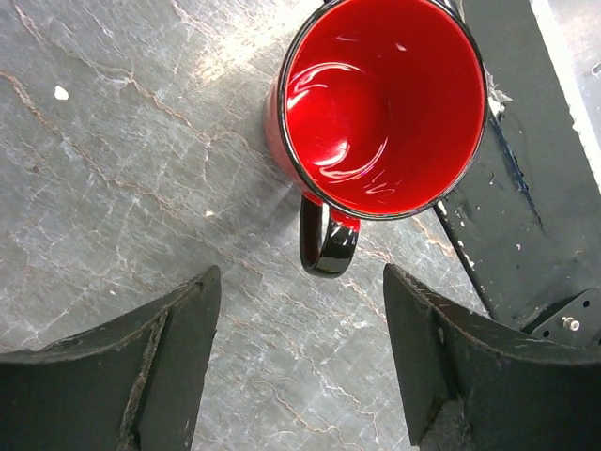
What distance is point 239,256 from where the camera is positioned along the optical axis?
0.751 ft

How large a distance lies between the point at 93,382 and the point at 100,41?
0.193 meters

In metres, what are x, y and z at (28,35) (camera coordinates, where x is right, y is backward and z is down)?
(-0.140, -0.184, -0.097)

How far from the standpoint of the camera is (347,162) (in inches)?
8.75

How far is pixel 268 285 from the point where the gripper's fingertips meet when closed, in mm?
92

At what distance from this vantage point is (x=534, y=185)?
26.0 cm

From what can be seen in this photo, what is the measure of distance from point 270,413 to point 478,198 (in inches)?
8.20

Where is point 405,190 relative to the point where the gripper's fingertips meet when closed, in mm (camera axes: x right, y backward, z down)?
(49, -25, -37)

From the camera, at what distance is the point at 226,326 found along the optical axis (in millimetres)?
236

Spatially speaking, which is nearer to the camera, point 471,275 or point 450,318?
point 450,318

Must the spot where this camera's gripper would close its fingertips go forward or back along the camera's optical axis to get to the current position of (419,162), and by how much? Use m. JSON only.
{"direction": "forward", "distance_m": 0.034}

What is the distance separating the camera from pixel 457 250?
26.2 centimetres

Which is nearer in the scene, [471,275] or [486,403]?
[486,403]

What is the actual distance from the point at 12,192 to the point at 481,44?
11.33 inches

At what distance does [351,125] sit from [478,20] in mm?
106

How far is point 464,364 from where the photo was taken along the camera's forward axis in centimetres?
7.1

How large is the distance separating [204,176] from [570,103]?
25.3cm

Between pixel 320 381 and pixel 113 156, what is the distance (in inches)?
7.76

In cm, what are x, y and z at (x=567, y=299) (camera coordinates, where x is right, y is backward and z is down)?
(20.6, -28.7, 5.7)

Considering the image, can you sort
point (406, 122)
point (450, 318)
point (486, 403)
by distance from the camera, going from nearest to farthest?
point (486, 403), point (450, 318), point (406, 122)

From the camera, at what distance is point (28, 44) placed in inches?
7.29

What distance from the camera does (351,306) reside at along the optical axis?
25.2cm

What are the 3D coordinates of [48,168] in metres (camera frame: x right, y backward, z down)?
(-0.140, -0.197, -0.031)

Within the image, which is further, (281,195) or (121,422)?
(281,195)

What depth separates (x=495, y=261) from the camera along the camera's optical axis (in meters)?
0.268

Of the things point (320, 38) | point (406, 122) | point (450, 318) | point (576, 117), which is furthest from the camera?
point (576, 117)

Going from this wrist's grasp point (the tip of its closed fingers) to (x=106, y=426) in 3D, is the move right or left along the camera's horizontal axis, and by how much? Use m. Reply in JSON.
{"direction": "left", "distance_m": 0.035}
